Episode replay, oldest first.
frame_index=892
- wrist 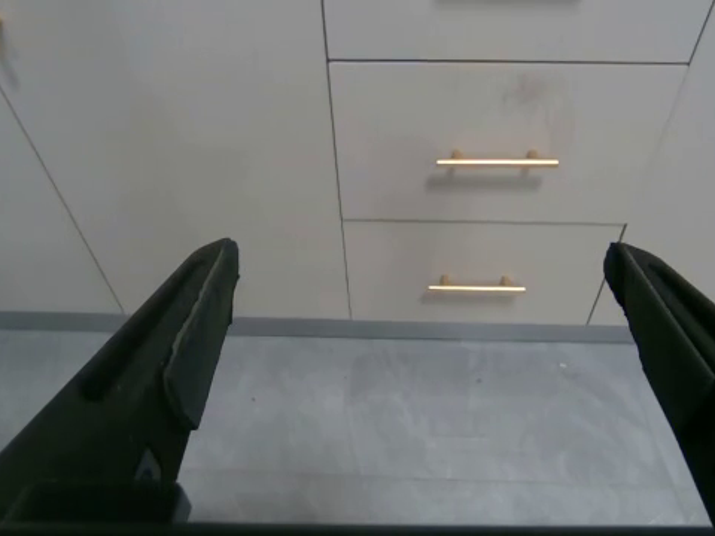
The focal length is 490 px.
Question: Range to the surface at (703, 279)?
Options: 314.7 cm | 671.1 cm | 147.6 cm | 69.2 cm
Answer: 69.2 cm

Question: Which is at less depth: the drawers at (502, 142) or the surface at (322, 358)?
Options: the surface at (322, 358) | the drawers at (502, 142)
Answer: the drawers at (502, 142)

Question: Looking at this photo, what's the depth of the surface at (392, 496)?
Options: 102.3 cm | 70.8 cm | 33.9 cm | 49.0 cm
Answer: 70.8 cm

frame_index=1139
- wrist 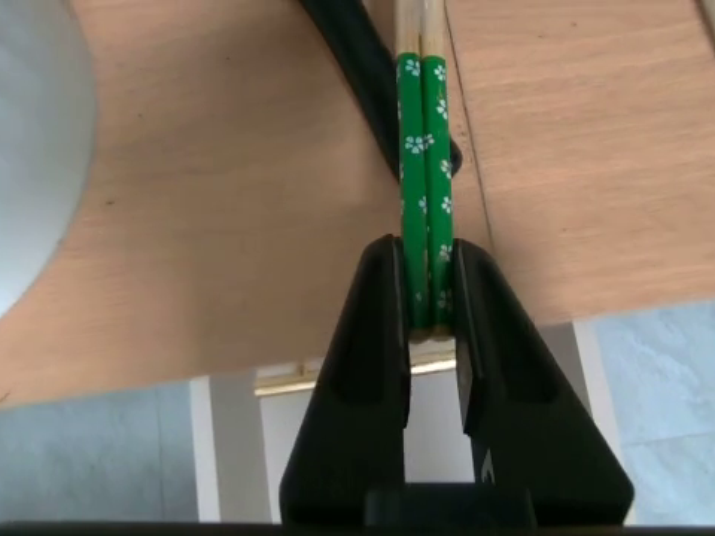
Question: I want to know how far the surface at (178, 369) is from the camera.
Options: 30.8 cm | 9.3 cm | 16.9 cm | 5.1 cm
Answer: 16.9 cm

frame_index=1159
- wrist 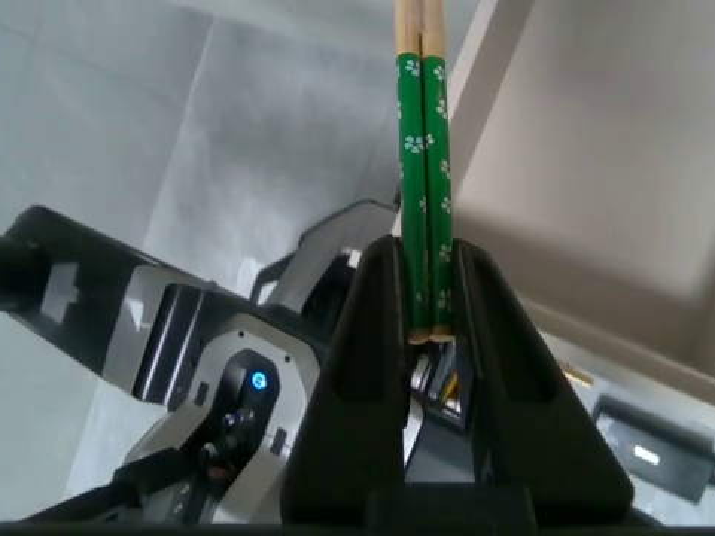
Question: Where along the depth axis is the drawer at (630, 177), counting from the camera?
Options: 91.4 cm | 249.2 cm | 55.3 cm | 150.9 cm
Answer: 55.3 cm

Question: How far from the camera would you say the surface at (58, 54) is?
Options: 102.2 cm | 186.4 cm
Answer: 102.2 cm

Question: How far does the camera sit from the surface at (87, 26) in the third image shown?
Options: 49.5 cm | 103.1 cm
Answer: 103.1 cm

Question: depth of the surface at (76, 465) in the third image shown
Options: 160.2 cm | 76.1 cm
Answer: 160.2 cm

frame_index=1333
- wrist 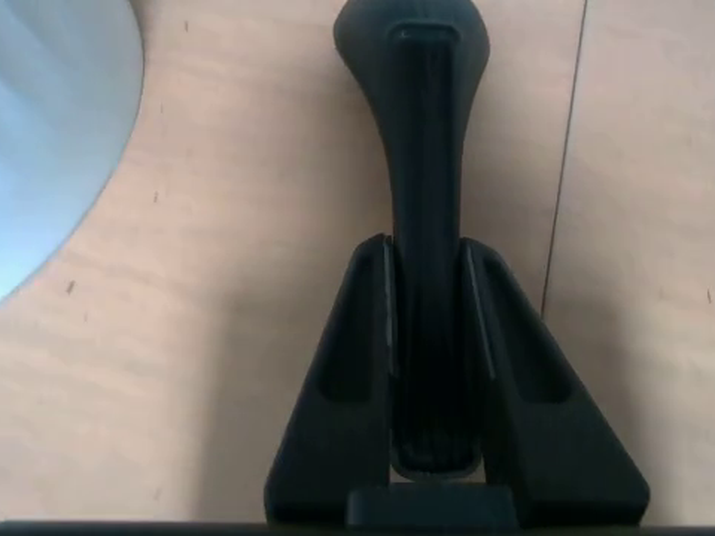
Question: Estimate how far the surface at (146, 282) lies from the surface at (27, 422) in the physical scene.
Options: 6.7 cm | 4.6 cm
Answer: 4.6 cm

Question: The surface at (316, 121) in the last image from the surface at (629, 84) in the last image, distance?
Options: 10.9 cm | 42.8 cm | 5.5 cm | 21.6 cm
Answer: 10.9 cm

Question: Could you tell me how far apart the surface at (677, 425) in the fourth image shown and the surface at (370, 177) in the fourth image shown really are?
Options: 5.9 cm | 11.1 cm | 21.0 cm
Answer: 11.1 cm

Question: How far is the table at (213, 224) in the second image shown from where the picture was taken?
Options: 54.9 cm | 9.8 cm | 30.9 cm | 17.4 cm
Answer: 17.4 cm

